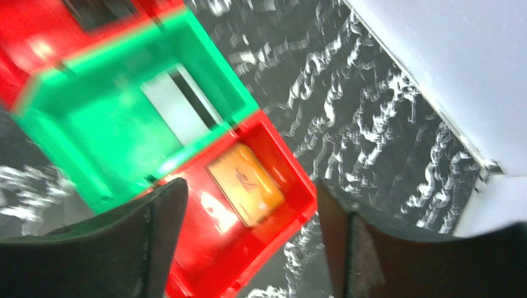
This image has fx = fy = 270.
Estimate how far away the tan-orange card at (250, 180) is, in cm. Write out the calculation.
Actual size ≈ 5.7 cm
Endpoints: (227, 197), (265, 171)
Size in pixels = √((265 - 227)² + (197 - 171)²) = 46 px
Distance from the camera = focal length × actual size / size in pixels = 270 × 5.7 / 46 = 33.5 cm
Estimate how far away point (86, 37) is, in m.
0.285
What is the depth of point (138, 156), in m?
0.292
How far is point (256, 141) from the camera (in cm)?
30.4
